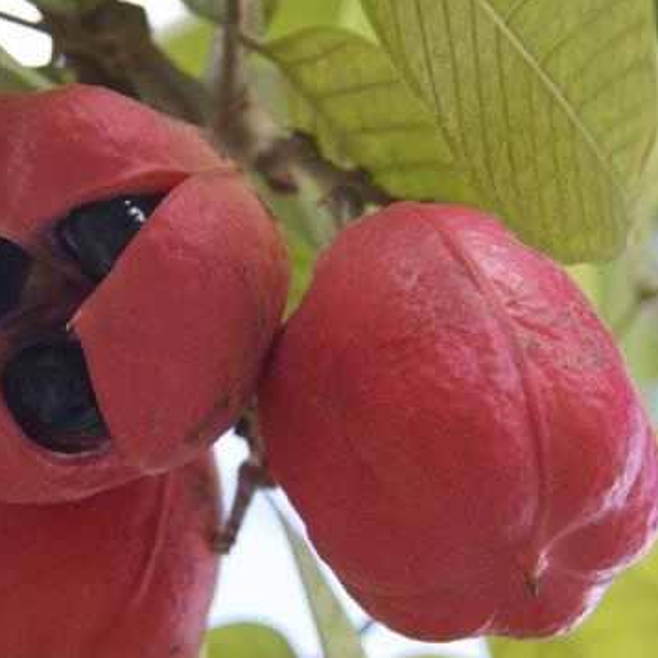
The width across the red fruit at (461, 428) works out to 6.2 cm.
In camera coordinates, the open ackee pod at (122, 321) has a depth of 51.9 cm.
